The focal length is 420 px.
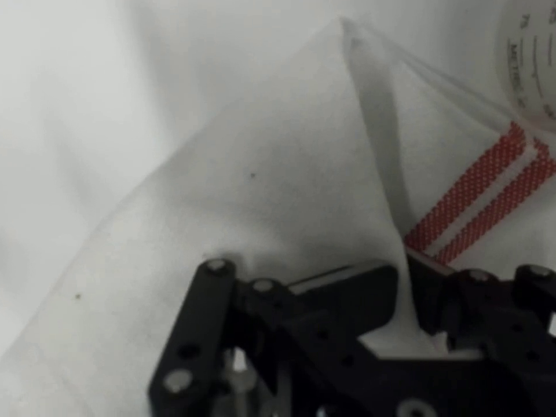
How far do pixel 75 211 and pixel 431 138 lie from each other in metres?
0.13

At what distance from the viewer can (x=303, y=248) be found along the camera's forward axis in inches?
5.90

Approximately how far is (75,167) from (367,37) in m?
0.11

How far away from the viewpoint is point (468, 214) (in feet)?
0.53

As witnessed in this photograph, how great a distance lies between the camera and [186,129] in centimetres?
14.7

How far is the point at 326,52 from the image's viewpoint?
5.46 inches

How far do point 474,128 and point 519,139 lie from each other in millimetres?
18

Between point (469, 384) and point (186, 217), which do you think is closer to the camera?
point (469, 384)

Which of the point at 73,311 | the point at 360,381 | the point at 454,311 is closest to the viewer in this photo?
the point at 360,381

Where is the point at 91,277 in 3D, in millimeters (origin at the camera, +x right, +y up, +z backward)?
(-67, -25, -156)

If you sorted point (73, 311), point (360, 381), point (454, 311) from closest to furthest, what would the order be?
point (360, 381) < point (454, 311) < point (73, 311)

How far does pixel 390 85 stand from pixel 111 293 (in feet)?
0.41

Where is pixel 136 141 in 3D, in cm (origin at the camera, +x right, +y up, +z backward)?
(-4.7, 2.3, -14.6)

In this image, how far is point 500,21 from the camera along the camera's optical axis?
141mm

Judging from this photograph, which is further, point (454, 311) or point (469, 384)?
point (454, 311)

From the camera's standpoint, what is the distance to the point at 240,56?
140 mm

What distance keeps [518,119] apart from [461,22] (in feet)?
0.14

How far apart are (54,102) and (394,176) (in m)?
0.12

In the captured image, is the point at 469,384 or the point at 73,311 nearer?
the point at 469,384

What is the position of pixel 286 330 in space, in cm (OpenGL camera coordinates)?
(0.2, -2.7, -9.5)

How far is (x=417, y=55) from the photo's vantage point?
0.15 meters

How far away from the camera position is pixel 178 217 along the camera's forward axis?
147 mm

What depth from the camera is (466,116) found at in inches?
5.87
